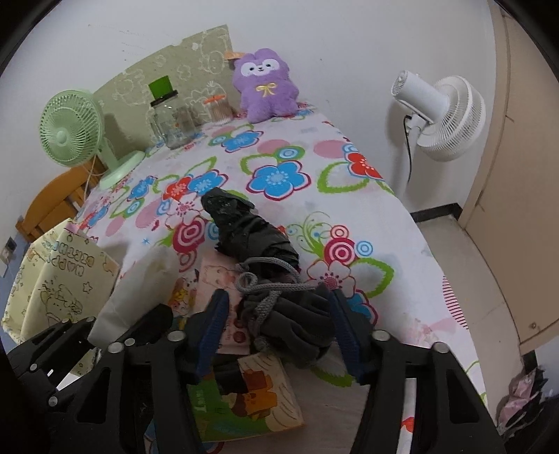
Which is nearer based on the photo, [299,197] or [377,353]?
[377,353]

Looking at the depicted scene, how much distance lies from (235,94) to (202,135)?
6.47 inches

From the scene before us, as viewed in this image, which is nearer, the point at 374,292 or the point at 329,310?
the point at 329,310

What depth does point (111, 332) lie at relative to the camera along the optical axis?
3.57 inches

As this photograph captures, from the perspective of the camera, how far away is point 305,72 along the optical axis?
0.463 meters

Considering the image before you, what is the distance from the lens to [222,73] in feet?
1.441

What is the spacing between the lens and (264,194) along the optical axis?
0.248 meters

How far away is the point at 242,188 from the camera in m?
0.267

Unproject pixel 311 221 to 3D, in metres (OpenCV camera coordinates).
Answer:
(0.033, -0.017, 0.206)

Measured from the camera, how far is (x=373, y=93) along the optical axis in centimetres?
51.1

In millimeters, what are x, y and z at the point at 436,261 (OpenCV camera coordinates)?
(137, 19, 149)

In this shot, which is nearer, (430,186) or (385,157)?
(385,157)

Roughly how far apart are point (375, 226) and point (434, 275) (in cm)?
7.3

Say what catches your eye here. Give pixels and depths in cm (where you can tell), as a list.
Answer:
- crumpled black bag (245, 224): 18.1 cm
- white fan (444, 115)
- dark grey drawstring pouch (293, 321): 11.6 cm

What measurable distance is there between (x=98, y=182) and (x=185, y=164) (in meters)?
0.492

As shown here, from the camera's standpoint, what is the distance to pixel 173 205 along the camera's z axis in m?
0.280

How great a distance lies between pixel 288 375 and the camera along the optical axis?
0.402ft

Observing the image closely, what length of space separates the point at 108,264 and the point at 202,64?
542mm
